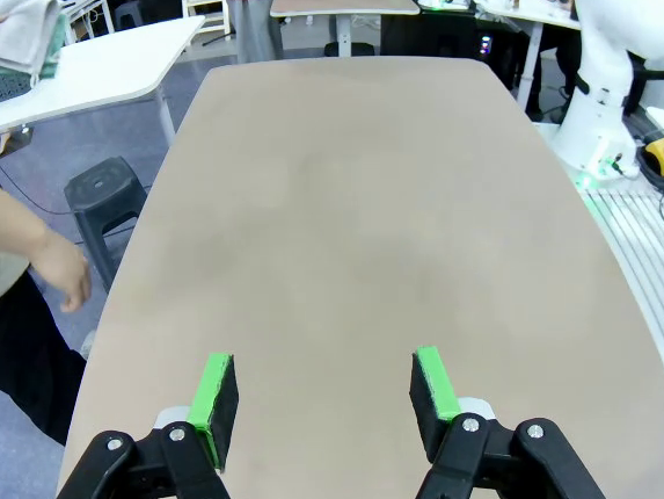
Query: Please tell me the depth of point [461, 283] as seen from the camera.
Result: 42.3 centimetres or so.
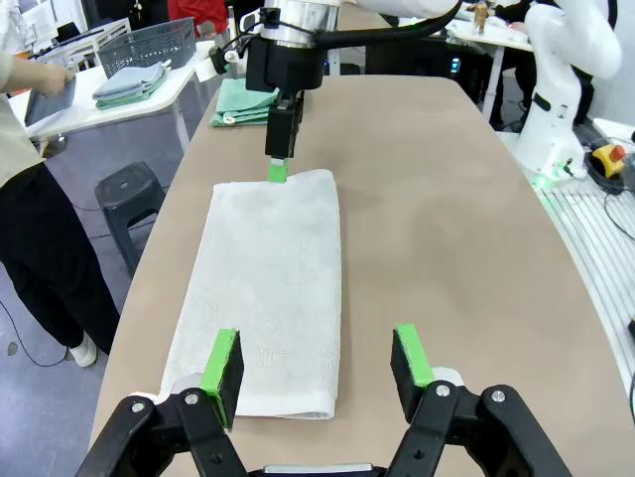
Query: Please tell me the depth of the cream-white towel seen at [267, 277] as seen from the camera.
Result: 42.3 centimetres or so.
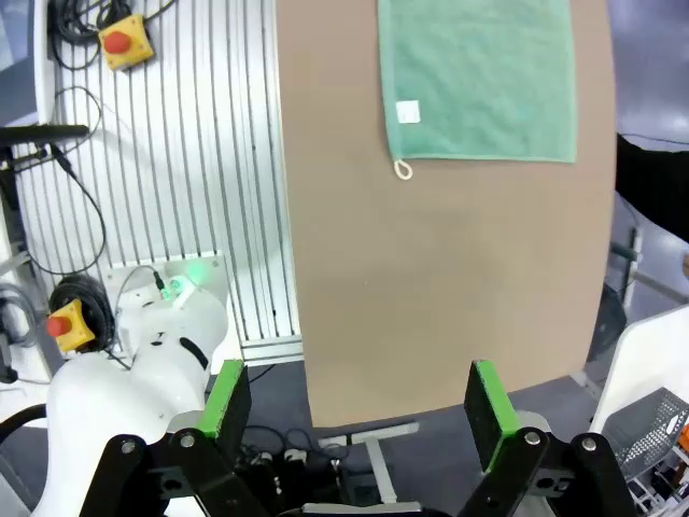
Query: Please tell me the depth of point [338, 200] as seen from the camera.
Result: 53.8 centimetres or so.
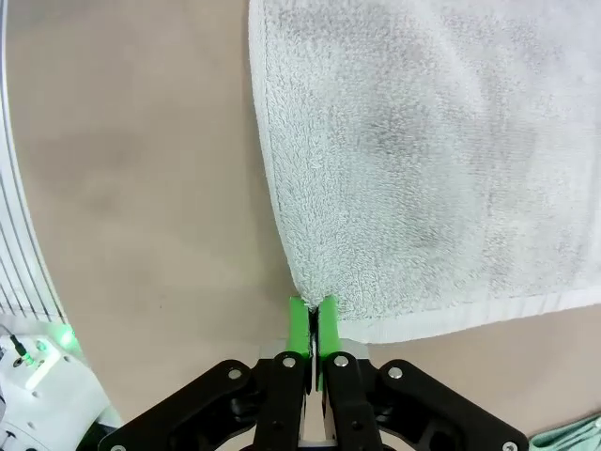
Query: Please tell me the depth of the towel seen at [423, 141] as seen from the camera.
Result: 13.5 centimetres or so.
